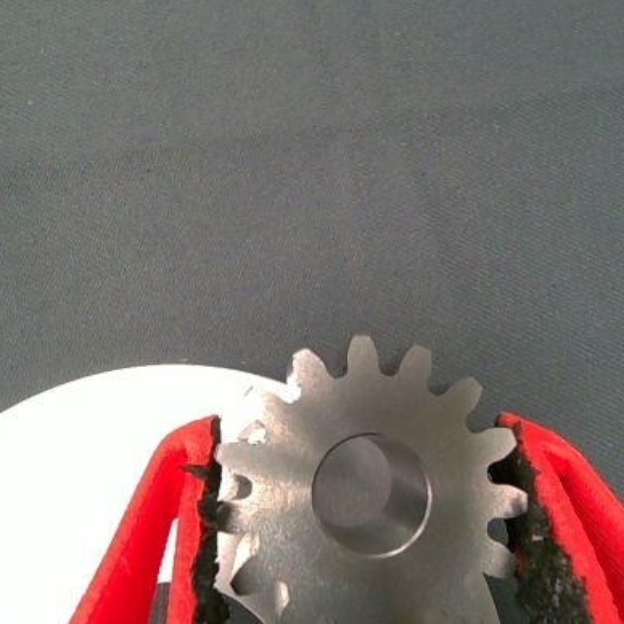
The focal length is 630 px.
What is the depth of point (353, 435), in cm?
8.2
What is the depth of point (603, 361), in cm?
15.3
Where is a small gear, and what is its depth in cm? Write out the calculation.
Pixel: (361, 499)
Endpoints: (222, 500), (525, 500)
Size in the image = 525 - 222 = 303 px
Actual size ≈ 3.9 cm
Distance from the camera = focal length · actual size / size in the image = 630 · 3.9 / 303 = 8.1 cm
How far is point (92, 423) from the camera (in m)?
0.130
